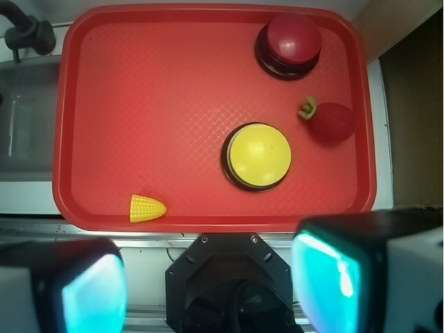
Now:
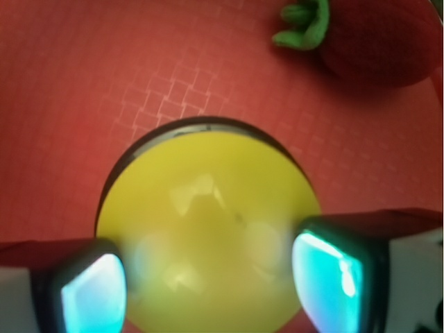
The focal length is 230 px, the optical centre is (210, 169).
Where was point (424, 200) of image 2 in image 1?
[334, 188]
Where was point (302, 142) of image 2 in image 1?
[295, 147]
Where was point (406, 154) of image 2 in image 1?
[332, 168]
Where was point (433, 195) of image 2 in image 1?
[339, 189]
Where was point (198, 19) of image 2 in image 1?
[278, 97]
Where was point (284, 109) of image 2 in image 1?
[293, 135]
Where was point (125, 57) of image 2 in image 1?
[251, 99]
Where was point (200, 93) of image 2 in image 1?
[269, 119]
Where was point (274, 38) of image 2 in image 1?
[298, 112]
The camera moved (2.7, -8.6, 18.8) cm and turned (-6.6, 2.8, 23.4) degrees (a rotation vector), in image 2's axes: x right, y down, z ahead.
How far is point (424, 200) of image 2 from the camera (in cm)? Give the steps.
In image 1: (334, 188)
Lens distortion: too large to triangulate
Estimated depth ≈ 10.5 cm
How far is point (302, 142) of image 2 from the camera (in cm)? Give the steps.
In image 1: (295, 147)
Lens distortion: small
With the camera's turn undone = (295, 147) rotated by (6.6, -2.8, -23.4) degrees = (264, 91)
Shift in y = 91 - 142 = -51 px
Pixels from centre = 91 - 169 = -78 px
Depth = (focal length × move down - pixels from centre × move ahead) / shift = (230 × (-8.6) - (-78) × 18.8) / (-51) = (-1978 - (-1466.4)) / (-51) = -511.6 / (-51) = 10.0 cm
